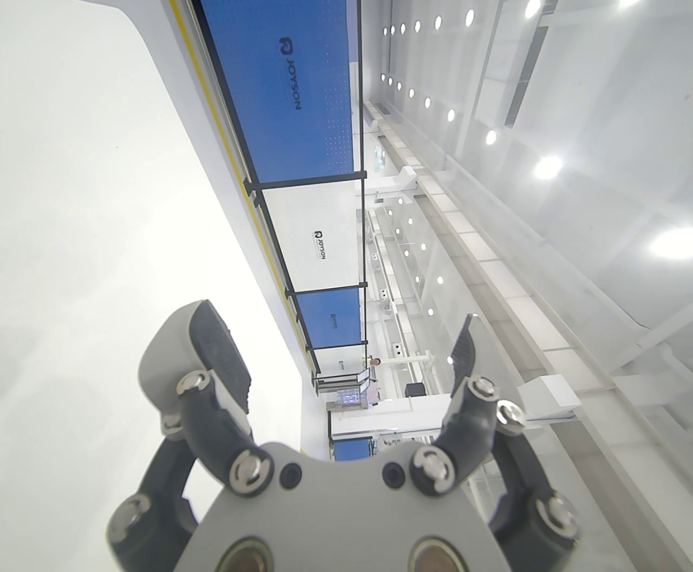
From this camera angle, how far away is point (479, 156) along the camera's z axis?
3.745 m

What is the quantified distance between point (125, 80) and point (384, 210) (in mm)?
6623

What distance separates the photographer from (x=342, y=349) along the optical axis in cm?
389.3

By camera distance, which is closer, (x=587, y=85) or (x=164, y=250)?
(x=164, y=250)

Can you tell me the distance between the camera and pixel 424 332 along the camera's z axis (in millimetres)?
5661

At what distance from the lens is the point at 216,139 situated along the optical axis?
5.582ft

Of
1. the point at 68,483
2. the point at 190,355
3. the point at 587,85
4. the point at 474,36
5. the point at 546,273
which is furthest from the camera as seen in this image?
the point at 474,36

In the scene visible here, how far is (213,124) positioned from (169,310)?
1.967 meters

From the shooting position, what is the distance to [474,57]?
138.21 inches

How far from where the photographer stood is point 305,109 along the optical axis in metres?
1.854

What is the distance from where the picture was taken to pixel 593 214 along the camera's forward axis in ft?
7.647

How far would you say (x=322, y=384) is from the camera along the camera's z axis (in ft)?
14.152

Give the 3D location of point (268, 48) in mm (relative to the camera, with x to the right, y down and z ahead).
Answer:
(-484, -1685, 1597)

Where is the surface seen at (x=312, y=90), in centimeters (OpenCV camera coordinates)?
(-21.6, -154.4, 177.6)

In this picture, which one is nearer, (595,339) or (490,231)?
(595,339)

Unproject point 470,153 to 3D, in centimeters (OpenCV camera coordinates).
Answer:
(206.8, -241.2, 393.7)

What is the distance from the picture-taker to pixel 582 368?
274.9cm

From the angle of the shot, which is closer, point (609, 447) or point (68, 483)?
point (68, 483)

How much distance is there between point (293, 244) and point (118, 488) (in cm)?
255.5

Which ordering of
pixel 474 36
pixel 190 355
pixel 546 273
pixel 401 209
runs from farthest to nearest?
pixel 401 209
pixel 474 36
pixel 546 273
pixel 190 355

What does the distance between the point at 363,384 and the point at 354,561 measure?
14.140ft

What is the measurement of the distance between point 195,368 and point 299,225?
2542 mm

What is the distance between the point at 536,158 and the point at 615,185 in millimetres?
989
